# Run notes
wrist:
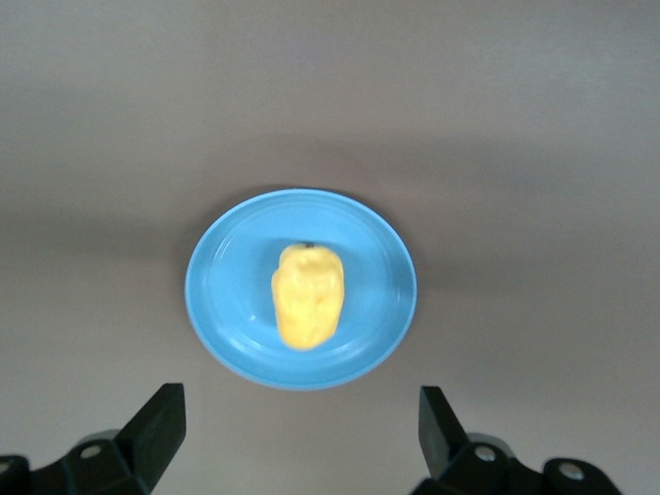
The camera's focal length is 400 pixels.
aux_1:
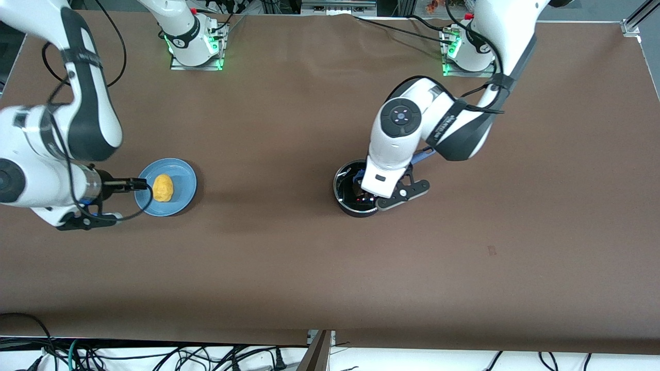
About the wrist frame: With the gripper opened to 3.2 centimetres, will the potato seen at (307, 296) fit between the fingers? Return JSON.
{"estimate": false}

